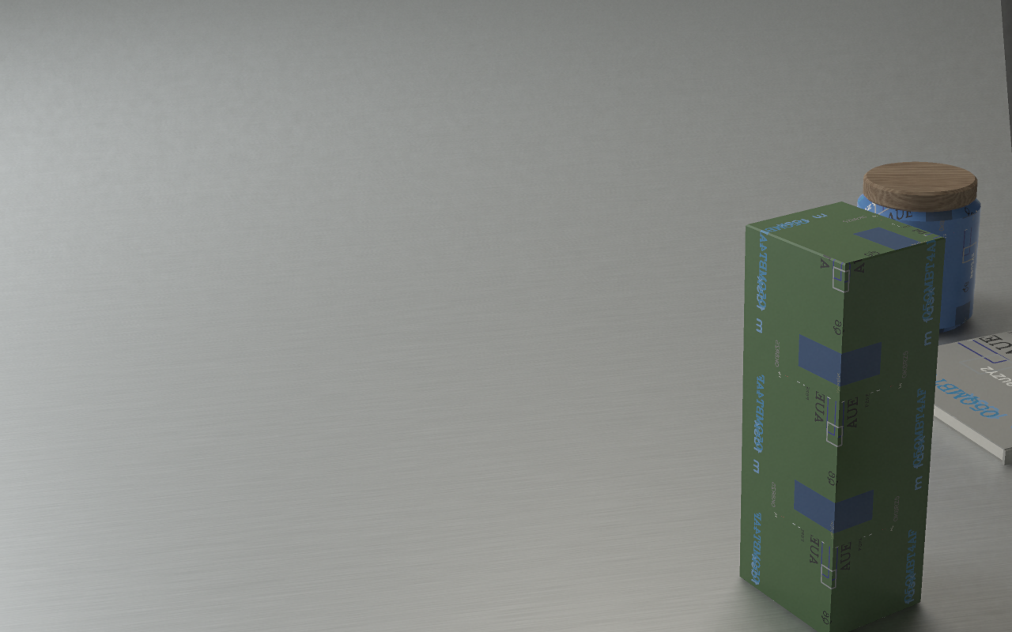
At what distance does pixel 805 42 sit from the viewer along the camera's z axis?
2.053 metres

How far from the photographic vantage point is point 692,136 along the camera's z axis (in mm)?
1631

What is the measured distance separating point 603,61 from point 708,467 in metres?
1.158

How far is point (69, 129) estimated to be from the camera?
177.9 centimetres

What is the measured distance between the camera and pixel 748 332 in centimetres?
74.8

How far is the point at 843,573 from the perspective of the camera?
0.736m

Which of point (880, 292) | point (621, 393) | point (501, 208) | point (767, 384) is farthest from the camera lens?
point (501, 208)

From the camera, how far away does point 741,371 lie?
3.449ft

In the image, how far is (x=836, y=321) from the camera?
0.686 m

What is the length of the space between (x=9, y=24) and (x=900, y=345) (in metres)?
2.053

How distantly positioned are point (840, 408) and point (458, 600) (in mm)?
230

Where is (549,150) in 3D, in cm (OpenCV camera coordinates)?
(4.6, -17.6, 160.3)

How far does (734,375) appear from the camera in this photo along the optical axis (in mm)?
1046

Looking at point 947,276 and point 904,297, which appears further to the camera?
point 947,276

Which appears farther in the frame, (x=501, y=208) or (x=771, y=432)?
(x=501, y=208)

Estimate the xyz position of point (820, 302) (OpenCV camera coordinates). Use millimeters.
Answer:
(145, -6, 694)

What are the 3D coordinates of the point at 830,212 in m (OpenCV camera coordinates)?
(0.159, -0.051, 0.741)

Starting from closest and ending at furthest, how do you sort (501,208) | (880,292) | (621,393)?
1. (880,292)
2. (621,393)
3. (501,208)

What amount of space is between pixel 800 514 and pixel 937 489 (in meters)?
0.177

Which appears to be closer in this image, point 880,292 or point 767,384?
point 880,292

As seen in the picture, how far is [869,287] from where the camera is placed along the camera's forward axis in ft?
2.247

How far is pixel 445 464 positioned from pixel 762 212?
0.546 meters

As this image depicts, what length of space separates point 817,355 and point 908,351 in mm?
45
